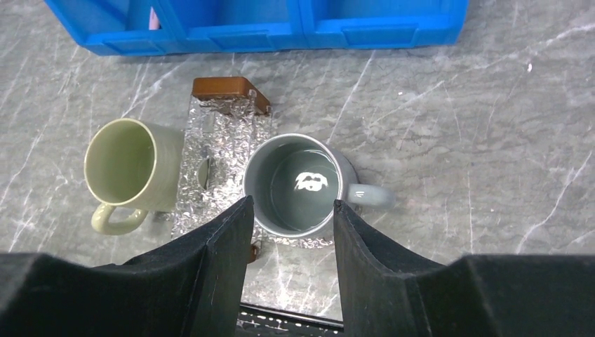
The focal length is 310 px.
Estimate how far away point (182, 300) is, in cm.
6.4
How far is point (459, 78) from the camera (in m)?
0.325
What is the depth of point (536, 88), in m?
0.306
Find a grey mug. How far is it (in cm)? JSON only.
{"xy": [300, 175], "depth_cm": 35.0}
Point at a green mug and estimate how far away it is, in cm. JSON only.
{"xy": [132, 157], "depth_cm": 36.7}
